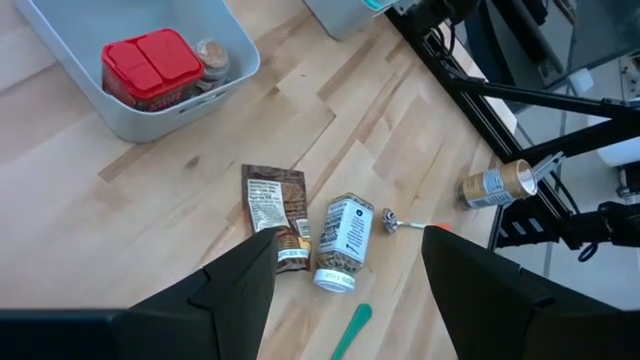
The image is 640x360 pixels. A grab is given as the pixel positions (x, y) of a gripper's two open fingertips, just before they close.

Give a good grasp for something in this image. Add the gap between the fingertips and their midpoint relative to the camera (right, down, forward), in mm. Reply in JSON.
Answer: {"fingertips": [[380, 242], [390, 202]], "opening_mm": 63, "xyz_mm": [87, 54, 450]}

